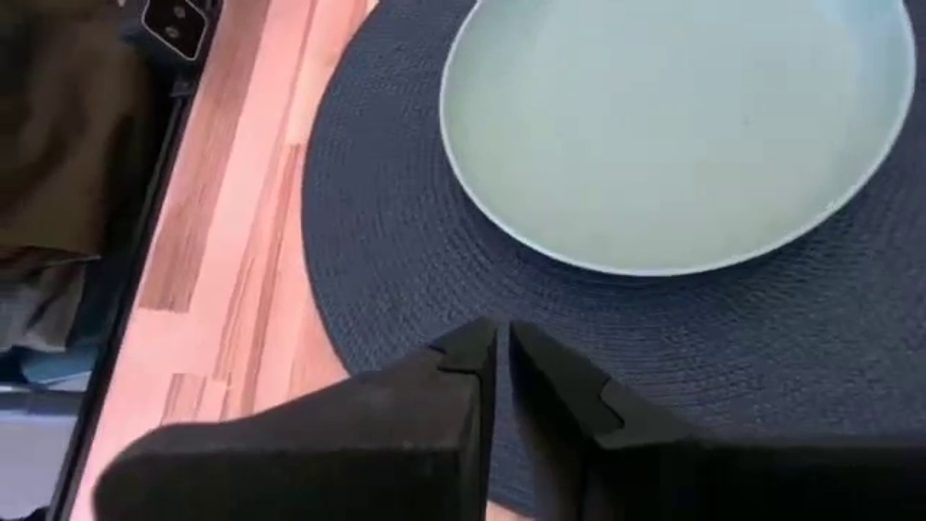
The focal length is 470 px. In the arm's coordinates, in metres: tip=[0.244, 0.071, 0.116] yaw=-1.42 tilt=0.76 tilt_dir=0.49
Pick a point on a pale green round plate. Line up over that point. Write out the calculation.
Pale green round plate: pixel (680, 123)
Going straight down, the gripper lands at: (562, 386)
Error right in the picture ≈ 0.067 m
Error up in the picture ≈ 0.120 m
Picture right, in the arm's axes = (cos(yaw), sin(yaw)) = (cos(-1.42), sin(-1.42)) = (0.150, -0.989)
Picture up, in the arm's axes = (-sin(yaw), cos(yaw)) = (0.989, 0.150)
Move = error right × picture right + error up × picture up = 0.067 × (0.150, -0.989) + 0.120 × (0.989, 0.150) = (0.129, -0.048) m
Goal = tip + move = (0.244, 0.071) + (0.129, -0.048) = (0.373, 0.023) m
Distance to move = √(0.129² + (-0.048)²) = 0.138 m
Lined up before the move (within 0.02 m)? 0.138 ≥ 0.02, so no
